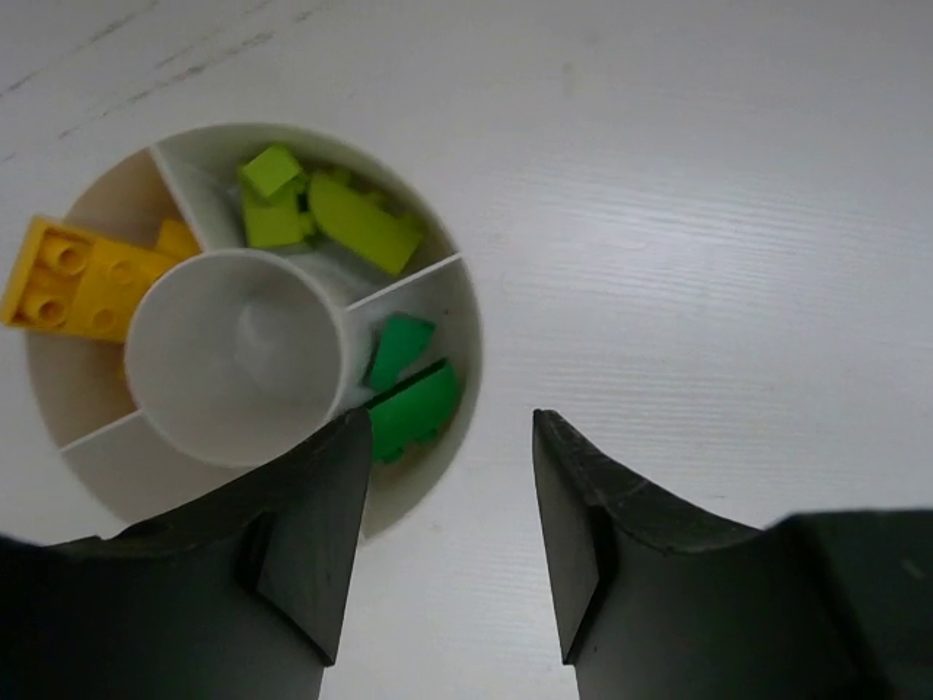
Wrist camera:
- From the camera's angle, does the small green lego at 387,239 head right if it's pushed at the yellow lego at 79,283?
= no
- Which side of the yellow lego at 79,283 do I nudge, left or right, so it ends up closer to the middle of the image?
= left
